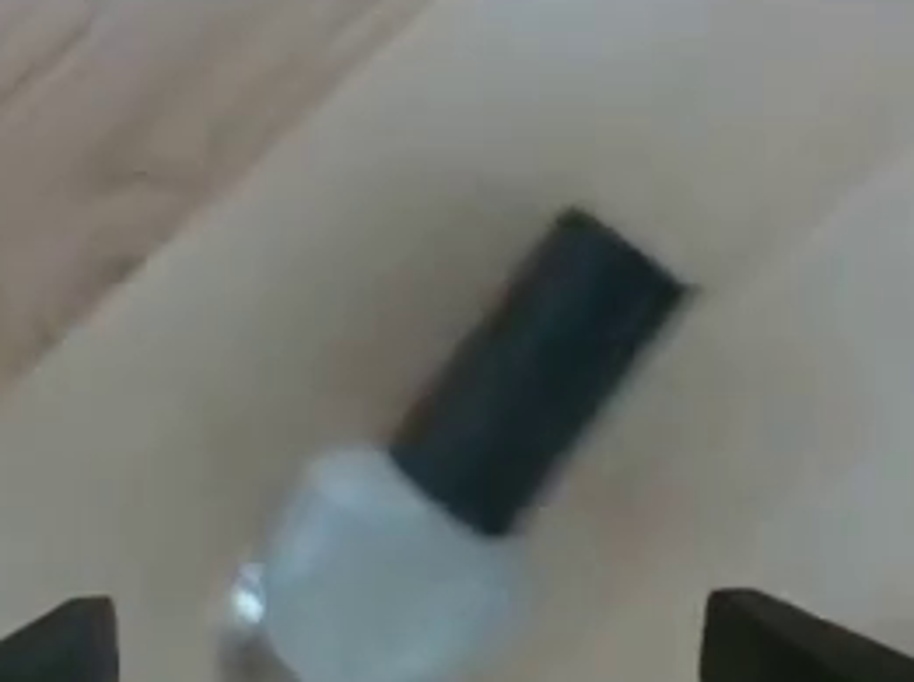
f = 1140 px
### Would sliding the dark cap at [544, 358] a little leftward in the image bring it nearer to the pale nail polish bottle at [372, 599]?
yes

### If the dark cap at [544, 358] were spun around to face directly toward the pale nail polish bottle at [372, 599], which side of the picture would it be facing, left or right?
left

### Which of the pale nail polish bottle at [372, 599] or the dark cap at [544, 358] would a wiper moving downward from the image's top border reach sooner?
the dark cap

